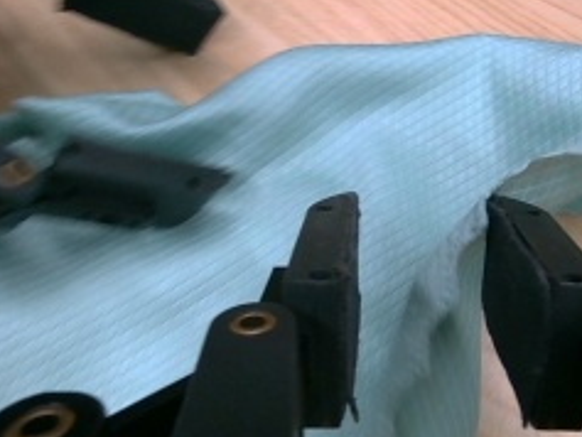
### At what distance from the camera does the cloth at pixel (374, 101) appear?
Approximately 14.6 centimeters.

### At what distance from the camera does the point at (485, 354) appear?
Approximately 12.4 centimeters.

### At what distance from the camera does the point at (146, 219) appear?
Approximately 12.7 centimeters.

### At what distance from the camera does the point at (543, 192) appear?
Approximately 13.0 centimeters.

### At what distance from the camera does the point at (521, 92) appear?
Approximately 13.4 centimeters.

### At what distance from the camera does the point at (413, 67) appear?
Approximately 14.1 centimeters.

